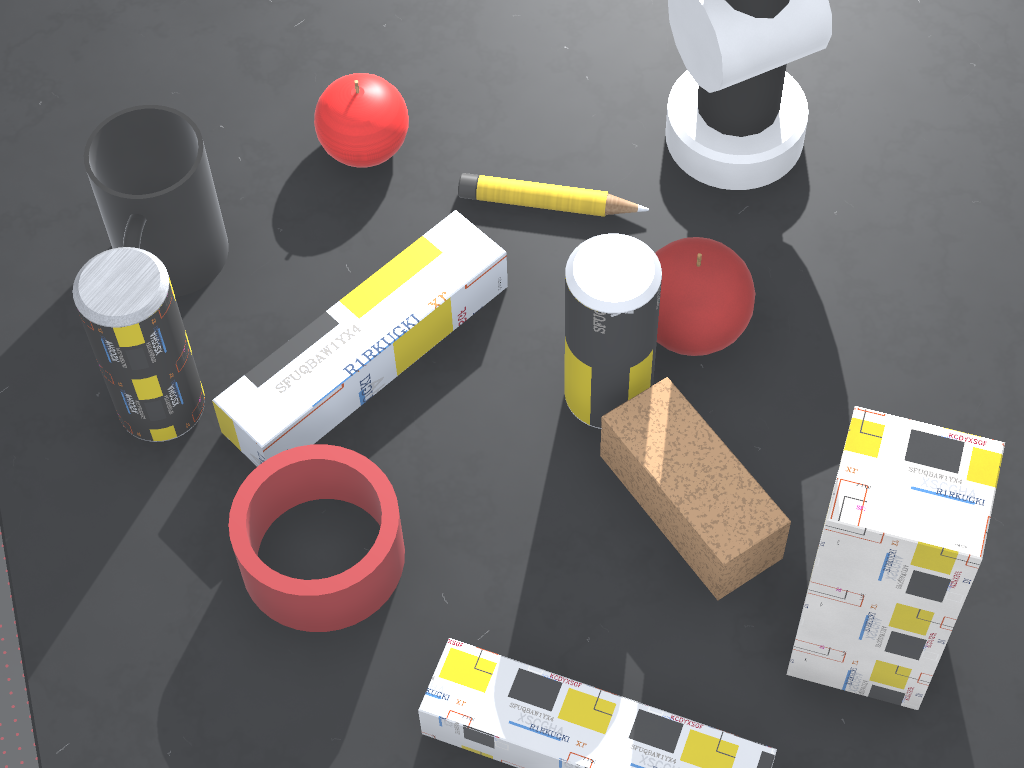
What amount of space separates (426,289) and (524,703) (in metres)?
0.272

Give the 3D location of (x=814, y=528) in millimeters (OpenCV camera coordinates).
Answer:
(176, 84, 1111)

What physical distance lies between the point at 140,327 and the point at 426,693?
25.3 centimetres

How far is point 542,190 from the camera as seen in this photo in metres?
1.223

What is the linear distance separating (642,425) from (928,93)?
35.1 centimetres

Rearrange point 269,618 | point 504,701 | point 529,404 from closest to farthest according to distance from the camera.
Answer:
1. point 504,701
2. point 269,618
3. point 529,404

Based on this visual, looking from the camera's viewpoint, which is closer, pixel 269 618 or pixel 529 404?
pixel 269 618

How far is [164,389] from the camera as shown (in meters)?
1.102

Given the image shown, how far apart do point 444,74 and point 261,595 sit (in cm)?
41.2

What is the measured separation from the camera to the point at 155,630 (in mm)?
1086

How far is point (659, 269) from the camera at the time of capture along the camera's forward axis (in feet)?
3.442

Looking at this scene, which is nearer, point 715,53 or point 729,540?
point 729,540

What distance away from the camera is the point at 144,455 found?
1146 mm

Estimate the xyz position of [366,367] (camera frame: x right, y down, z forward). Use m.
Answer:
(-0.086, -0.010, 1.134)

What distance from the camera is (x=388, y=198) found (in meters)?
1.243

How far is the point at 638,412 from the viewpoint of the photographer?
3.605ft

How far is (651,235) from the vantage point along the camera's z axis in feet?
4.012
